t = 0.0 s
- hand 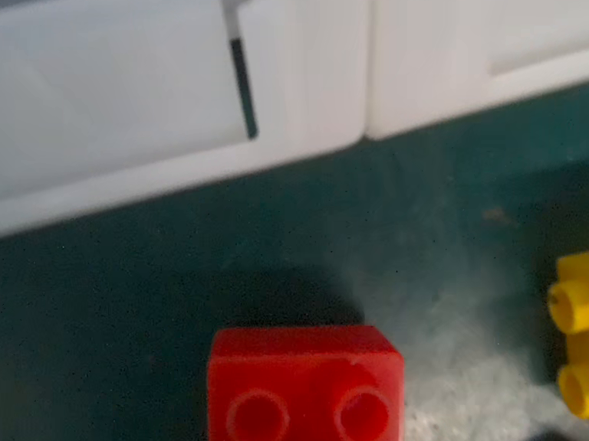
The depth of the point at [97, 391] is 103 mm.
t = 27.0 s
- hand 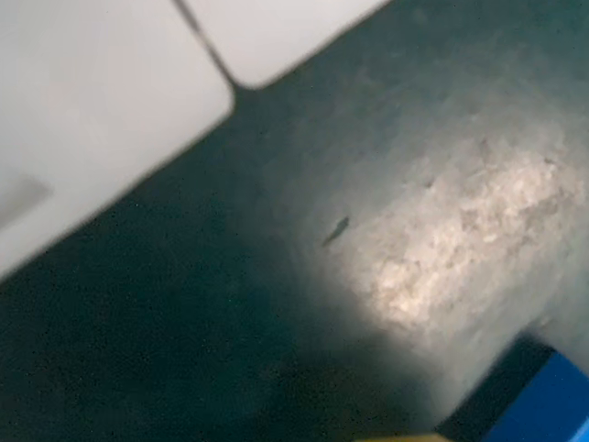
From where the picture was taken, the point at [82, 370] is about 96 mm away.
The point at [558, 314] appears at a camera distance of 108 mm.
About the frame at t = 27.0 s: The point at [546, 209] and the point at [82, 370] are 75 mm apart.
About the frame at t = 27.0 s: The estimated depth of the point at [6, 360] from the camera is 94 mm.
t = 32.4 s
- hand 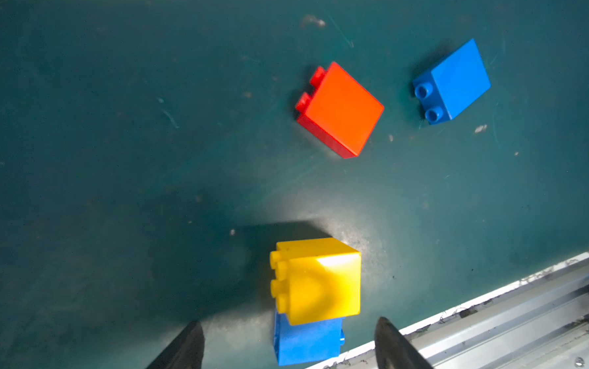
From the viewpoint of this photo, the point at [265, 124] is 128 mm away.
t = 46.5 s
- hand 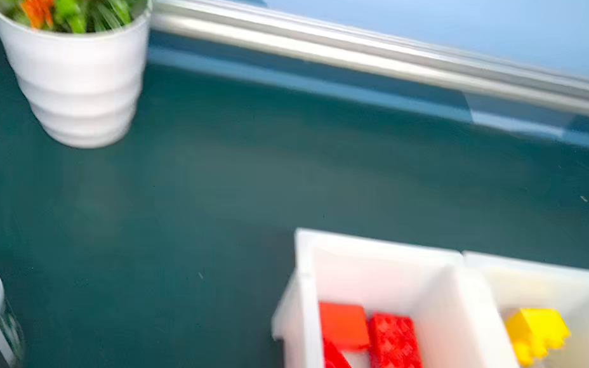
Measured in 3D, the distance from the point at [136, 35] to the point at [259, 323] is 239 mm.
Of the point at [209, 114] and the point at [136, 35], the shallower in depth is the point at [136, 35].
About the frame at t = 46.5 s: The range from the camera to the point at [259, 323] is 312 mm.
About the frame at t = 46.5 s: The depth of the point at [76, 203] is 338 mm.
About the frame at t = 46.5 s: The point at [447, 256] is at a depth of 305 mm.
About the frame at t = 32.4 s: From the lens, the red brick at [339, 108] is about 123 mm away.
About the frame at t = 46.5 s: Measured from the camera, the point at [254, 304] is 322 mm away.
